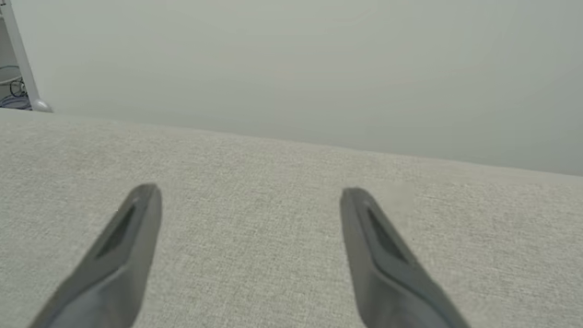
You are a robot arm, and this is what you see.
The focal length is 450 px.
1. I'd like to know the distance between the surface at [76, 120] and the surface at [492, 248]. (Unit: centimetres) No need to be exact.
About 43 centimetres
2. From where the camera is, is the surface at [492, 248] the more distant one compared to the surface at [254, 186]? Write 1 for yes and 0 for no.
0
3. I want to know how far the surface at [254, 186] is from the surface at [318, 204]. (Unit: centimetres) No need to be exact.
About 5 centimetres
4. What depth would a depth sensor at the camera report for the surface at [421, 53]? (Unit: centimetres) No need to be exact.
About 60 centimetres
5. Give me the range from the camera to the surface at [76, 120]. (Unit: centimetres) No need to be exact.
About 49 centimetres
